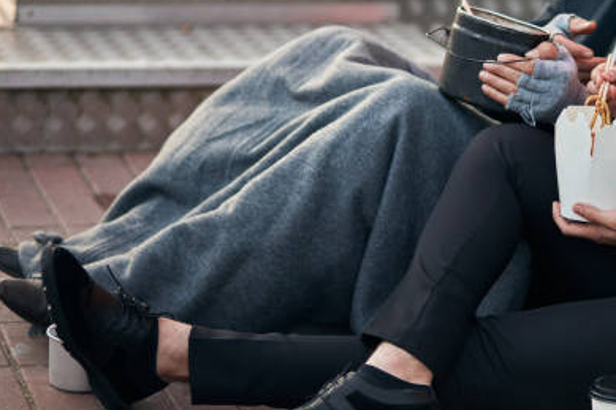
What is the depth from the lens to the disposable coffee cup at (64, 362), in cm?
332.0
